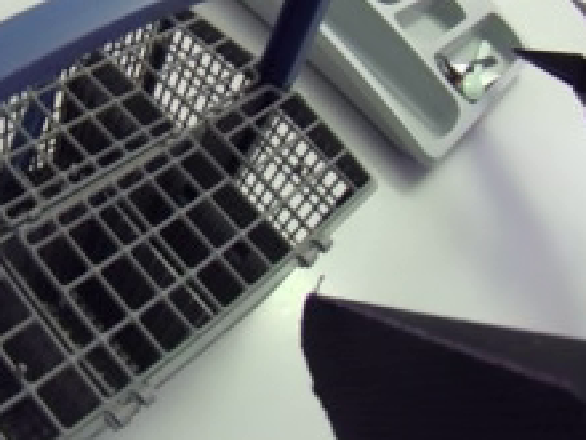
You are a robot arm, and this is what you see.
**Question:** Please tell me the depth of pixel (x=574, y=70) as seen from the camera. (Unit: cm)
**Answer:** 45.2 centimetres.

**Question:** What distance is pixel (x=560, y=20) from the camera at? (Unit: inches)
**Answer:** 31.5 inches.

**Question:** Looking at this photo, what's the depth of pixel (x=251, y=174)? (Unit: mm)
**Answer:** 264 millimetres.

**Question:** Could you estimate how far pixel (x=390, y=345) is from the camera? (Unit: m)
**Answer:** 0.085 metres.

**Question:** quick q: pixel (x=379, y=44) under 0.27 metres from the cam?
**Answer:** No.

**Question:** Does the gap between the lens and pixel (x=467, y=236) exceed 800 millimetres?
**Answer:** No.

